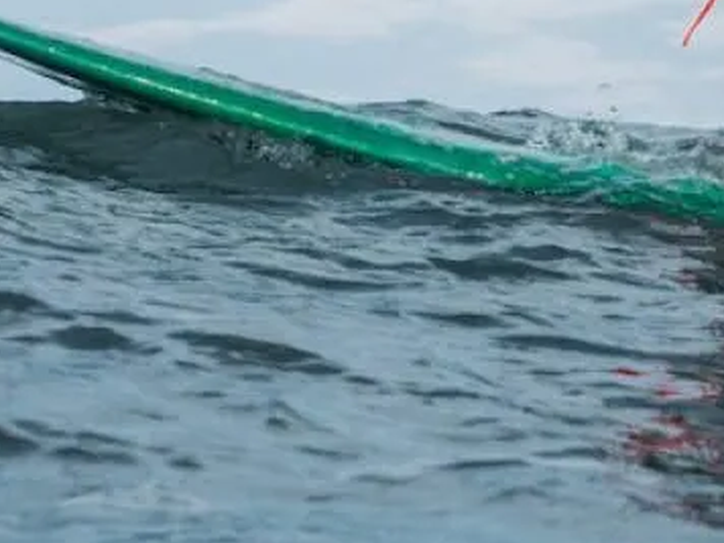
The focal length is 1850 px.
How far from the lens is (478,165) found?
5867 millimetres

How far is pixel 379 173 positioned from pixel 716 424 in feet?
9.17

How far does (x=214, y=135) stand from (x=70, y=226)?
111 cm

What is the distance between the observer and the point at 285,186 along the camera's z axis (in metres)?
5.84

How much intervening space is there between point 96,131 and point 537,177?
1558 millimetres

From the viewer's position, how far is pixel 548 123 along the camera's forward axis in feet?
27.1

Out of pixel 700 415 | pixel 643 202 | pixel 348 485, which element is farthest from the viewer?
pixel 643 202

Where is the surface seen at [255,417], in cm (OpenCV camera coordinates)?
(-18, 25, 316)

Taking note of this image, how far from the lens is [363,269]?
480 centimetres

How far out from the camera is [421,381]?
353cm

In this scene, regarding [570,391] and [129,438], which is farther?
[570,391]

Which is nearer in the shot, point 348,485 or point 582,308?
point 348,485

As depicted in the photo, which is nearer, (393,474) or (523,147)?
(393,474)

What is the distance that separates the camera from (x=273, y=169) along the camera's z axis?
5932 mm

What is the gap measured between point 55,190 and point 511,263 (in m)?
1.48

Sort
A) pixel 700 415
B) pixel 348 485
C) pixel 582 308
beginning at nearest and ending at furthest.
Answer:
pixel 348 485 < pixel 700 415 < pixel 582 308

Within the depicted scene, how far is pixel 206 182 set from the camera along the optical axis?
5845mm

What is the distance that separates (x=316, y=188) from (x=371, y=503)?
3288mm

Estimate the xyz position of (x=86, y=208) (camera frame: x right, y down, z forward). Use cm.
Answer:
(-80, -18, 533)

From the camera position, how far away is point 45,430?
2.95 meters

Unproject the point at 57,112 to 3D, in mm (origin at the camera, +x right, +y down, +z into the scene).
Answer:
(-1086, -567, 6578)

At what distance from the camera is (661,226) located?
18.1ft

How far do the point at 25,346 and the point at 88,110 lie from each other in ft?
9.90
